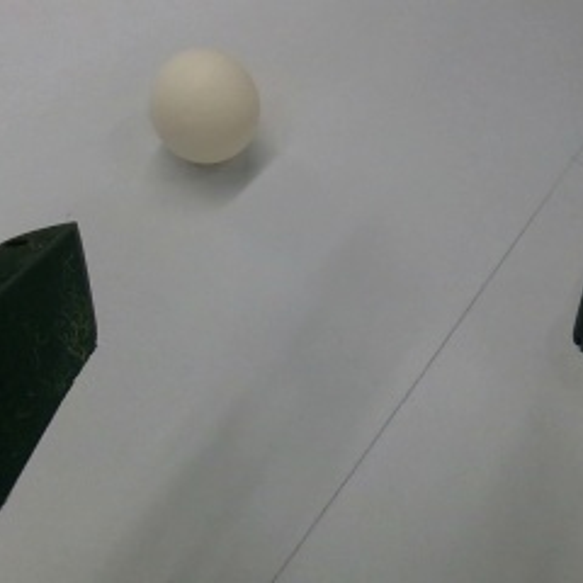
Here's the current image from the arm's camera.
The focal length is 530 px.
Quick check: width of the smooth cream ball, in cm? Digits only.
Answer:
3.7
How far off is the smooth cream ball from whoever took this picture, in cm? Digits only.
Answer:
17.5
